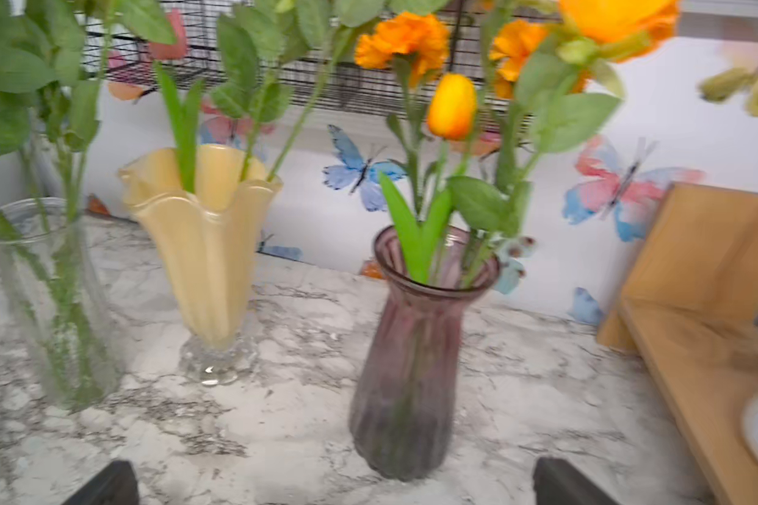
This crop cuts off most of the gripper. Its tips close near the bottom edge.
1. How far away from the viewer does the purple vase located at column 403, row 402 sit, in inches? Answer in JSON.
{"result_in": 13.8}
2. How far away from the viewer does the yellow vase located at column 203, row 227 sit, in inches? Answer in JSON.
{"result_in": 13.6}
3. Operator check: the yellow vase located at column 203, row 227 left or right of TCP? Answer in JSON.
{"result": "left"}
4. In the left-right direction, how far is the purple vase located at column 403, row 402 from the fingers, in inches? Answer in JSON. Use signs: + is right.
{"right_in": 2.5}
